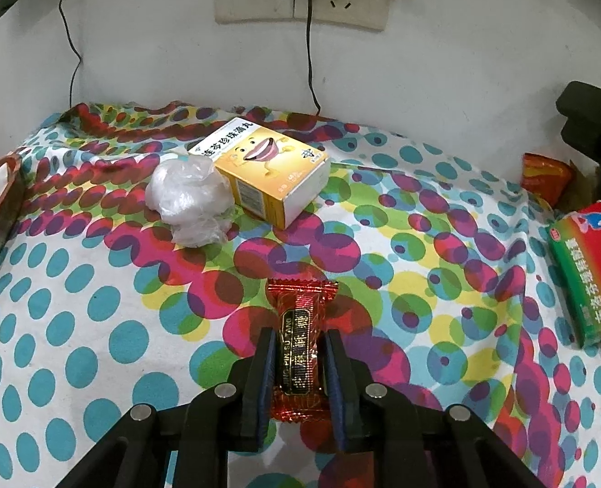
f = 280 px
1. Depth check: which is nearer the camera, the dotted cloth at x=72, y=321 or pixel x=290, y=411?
Pixel x=290, y=411
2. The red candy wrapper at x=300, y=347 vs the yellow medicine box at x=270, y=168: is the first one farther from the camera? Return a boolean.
False
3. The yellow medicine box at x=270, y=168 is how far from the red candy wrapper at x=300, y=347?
Around 108mm
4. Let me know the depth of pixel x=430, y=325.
Around 135mm
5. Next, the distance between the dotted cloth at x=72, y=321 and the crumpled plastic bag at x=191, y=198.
Around 106mm
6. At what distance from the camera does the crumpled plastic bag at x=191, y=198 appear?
Around 147mm
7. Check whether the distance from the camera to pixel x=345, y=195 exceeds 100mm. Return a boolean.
True
